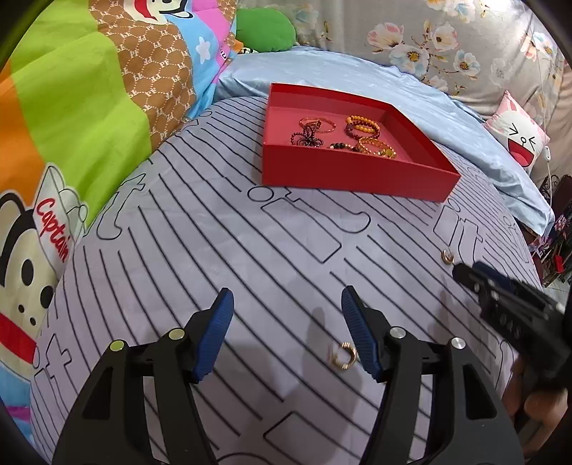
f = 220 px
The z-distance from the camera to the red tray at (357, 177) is 21.1 cm.
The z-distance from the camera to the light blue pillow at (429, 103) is 54.2 cm.
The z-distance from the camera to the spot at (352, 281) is 16.5 cm.
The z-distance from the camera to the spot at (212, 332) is 8.2 cm.
